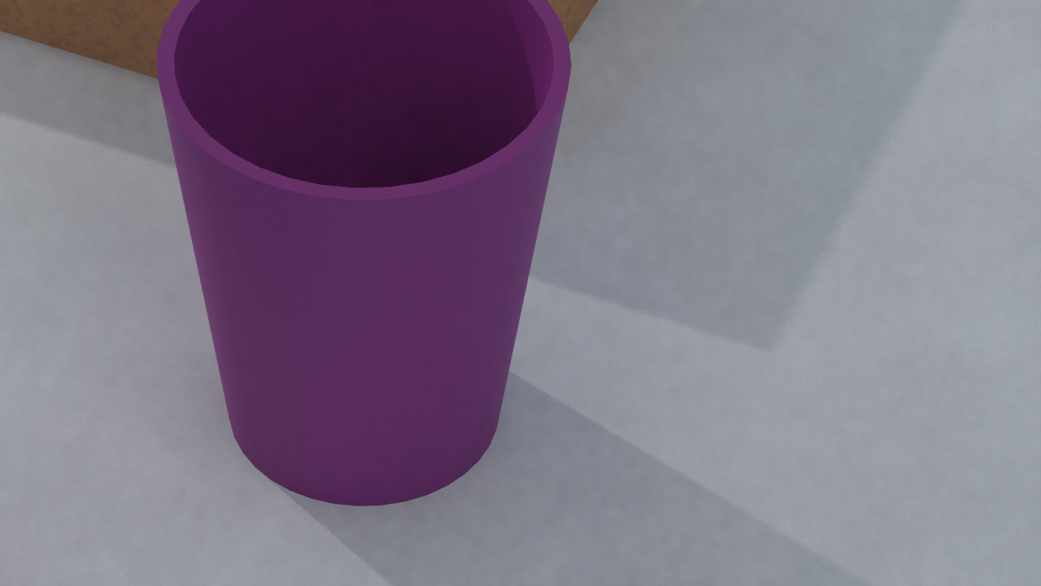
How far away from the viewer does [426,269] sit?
2.629 feet

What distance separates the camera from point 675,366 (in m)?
0.879

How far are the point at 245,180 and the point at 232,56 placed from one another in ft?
0.168

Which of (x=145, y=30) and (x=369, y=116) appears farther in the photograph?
(x=145, y=30)

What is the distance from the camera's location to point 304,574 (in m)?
0.839

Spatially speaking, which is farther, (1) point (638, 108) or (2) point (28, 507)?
(1) point (638, 108)

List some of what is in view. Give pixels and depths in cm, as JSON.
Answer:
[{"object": "cup", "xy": [363, 279], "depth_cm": 80.0}]

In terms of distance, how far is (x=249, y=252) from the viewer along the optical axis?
80.4cm

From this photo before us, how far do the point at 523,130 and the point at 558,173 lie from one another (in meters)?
0.083

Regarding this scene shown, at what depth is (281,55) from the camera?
843 mm

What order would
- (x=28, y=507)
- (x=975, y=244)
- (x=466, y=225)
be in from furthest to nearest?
1. (x=975, y=244)
2. (x=28, y=507)
3. (x=466, y=225)

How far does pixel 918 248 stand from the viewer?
35.59 inches

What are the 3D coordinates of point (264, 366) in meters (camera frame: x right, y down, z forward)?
(-0.045, 0.013, 0.828)

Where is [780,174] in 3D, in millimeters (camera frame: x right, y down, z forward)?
(51, -23, 918)

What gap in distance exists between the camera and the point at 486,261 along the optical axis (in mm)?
810

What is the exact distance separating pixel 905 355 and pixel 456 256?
11.7 cm

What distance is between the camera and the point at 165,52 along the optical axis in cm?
81.0

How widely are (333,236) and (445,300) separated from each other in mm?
28
